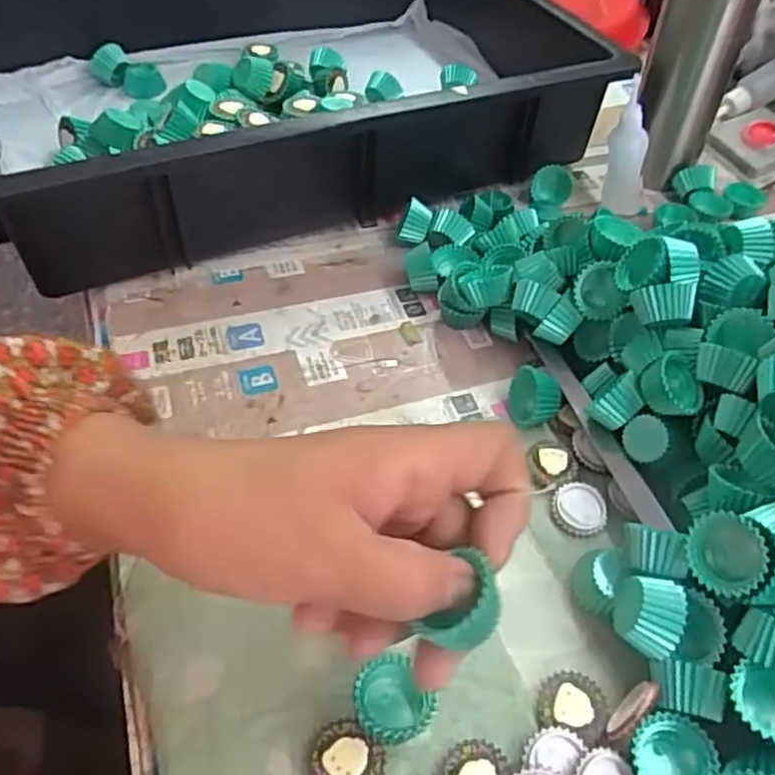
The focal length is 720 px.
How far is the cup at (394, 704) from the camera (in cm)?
28.4
